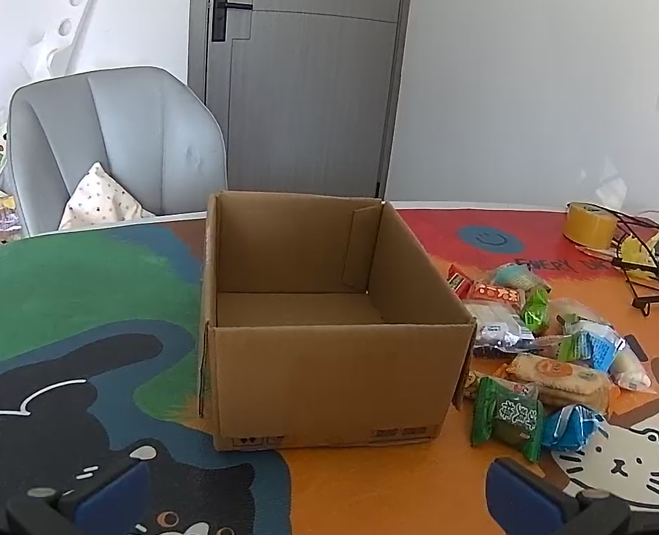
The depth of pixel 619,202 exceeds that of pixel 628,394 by 0.662 metres.
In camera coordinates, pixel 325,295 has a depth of 0.473 metres.
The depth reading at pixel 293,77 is 1.967 metres.
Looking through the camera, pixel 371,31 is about 1.973 metres away.
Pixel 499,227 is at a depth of 0.712 metres.
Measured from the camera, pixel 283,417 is 0.290 metres away.
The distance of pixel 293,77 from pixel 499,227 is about 1.490 metres.
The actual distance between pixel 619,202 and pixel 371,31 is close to 1.323 metres.
